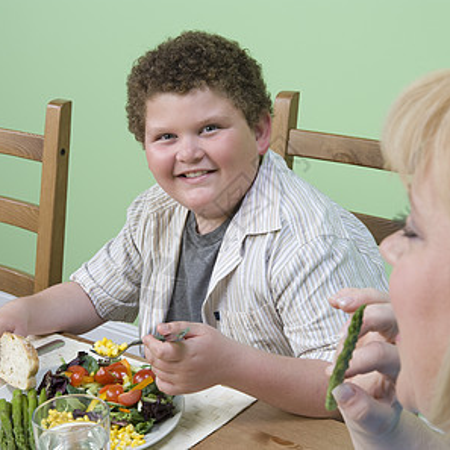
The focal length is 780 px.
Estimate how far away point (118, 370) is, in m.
1.243
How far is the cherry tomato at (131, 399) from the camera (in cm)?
114.3
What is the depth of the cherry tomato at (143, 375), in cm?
122.4
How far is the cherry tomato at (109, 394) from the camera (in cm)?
116.9
